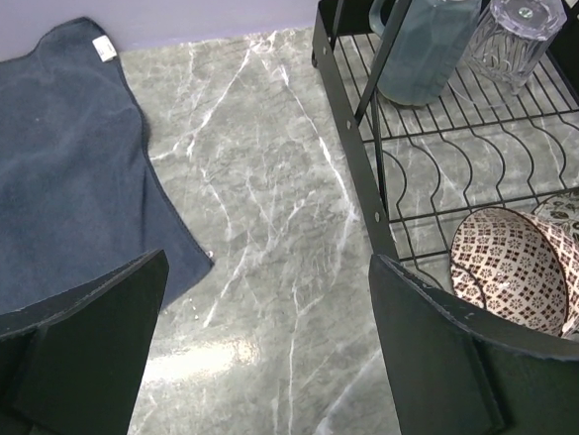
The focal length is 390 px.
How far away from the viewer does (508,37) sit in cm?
36.5

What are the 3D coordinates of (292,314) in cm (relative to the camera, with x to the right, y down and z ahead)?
(0.3, 8.7, 34.8)

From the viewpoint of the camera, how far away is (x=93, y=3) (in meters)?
0.408

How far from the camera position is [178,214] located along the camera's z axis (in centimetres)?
37.8

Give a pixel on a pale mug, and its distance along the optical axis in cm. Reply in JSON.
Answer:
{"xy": [423, 40], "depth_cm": 34.7}

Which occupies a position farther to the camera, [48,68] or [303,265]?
[48,68]

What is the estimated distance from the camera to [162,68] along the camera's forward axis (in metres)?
0.449

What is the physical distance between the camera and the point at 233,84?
445mm

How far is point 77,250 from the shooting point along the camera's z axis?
0.354m

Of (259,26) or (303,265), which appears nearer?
(303,265)

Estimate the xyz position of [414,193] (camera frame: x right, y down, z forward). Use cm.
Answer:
(12.8, -2.4, 40.1)

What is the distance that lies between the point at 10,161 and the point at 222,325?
0.269 m

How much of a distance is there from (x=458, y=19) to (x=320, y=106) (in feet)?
0.531

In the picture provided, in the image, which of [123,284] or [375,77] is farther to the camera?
[375,77]

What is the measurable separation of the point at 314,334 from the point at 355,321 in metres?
0.039

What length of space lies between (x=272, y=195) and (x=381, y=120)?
154mm

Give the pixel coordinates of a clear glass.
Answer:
(514, 30)

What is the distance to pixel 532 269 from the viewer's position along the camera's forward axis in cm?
32.8

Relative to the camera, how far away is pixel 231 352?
0.333m
